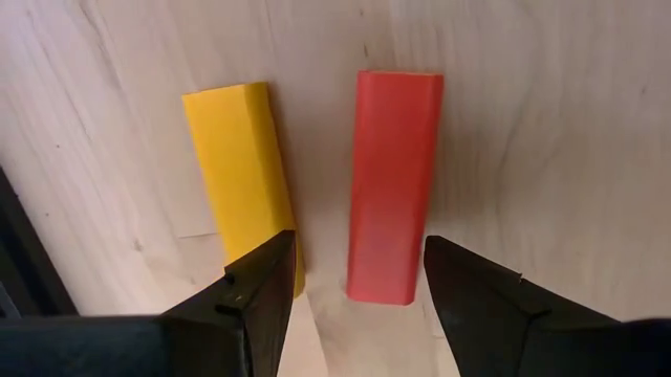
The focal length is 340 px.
The along-axis distance from the fingertips to the yellow block at [243, 167] works out to 0.6 cm.
In the left-right direction, the red block at [393, 183] is displaced from the claw by 0.6 cm to the right.
Horizontally, the yellow block at [243, 167] is offset from the gripper to the left.
In the wrist camera frame, the gripper points at the yellow block at [243, 167] by going up.
